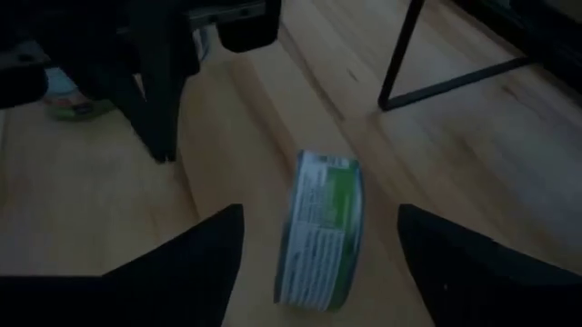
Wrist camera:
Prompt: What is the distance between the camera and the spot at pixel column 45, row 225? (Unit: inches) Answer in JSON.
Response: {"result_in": 8.3}

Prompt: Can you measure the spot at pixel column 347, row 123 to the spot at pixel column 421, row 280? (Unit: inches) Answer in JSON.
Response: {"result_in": 7.6}

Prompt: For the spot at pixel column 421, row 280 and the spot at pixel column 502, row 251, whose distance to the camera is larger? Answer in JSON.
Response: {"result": "spot at pixel column 421, row 280"}

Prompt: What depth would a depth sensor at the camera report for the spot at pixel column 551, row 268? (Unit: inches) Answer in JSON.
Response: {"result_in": 2.4}

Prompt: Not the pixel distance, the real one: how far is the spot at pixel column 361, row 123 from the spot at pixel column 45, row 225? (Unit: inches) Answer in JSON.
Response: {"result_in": 10.3}

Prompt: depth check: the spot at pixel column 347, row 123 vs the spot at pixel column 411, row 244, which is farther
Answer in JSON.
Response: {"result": "spot at pixel column 347, row 123"}

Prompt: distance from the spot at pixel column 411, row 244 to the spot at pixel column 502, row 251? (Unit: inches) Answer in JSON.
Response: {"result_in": 1.1}

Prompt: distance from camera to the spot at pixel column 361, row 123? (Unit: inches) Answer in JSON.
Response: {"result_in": 10.6}

